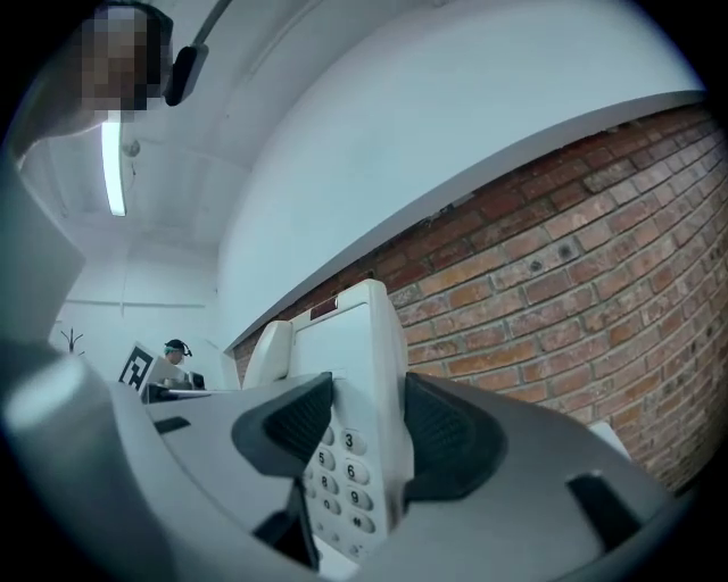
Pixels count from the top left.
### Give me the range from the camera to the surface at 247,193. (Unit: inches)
It's 55.9in away.

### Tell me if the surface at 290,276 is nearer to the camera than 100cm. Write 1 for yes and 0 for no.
1

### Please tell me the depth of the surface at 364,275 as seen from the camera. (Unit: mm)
It's about 623mm away.

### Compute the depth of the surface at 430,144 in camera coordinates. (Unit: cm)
33.7cm, roughly.

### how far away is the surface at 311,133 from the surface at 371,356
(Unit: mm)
My estimate is 1123mm.

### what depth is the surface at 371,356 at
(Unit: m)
I'd estimate 0.094m.

